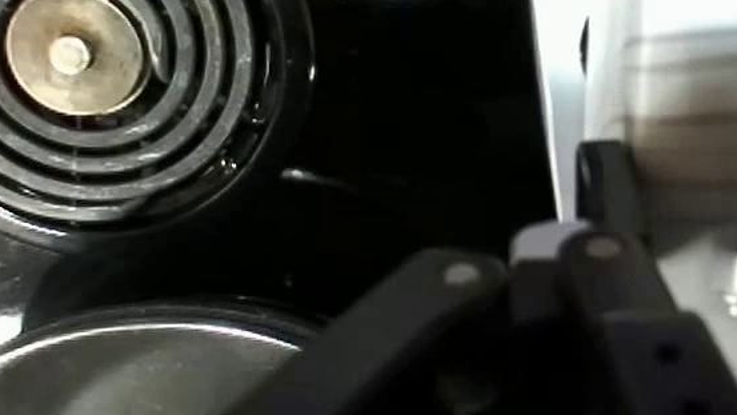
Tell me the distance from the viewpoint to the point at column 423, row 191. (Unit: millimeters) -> 439
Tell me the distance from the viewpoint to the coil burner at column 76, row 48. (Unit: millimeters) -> 415
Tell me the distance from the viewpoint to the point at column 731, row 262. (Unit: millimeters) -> 161
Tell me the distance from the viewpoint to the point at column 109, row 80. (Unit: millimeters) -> 423
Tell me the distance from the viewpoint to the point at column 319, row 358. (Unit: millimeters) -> 109
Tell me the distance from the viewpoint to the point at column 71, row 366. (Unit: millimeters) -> 429
